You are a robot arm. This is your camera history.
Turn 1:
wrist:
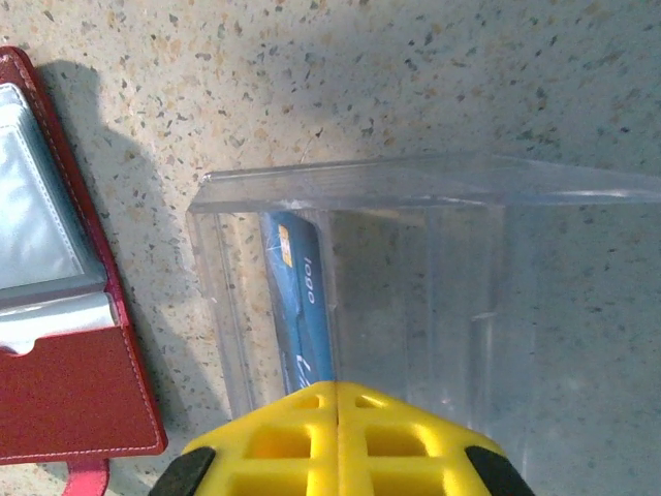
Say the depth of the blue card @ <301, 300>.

119mm

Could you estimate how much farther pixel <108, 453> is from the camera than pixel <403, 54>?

53mm

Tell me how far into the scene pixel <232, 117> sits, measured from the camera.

130mm

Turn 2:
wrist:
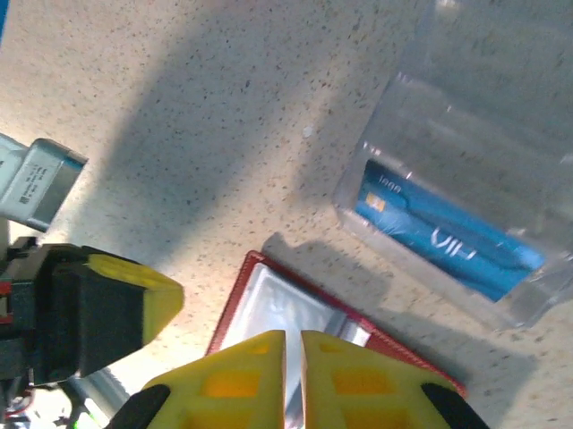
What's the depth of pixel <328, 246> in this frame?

230mm

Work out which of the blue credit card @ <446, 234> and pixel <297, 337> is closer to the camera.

the blue credit card @ <446, 234>

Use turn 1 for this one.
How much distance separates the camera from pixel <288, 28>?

119mm

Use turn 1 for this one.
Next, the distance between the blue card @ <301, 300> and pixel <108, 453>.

124mm

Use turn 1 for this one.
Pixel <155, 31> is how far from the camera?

125mm

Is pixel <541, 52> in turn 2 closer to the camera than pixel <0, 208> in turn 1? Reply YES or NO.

NO

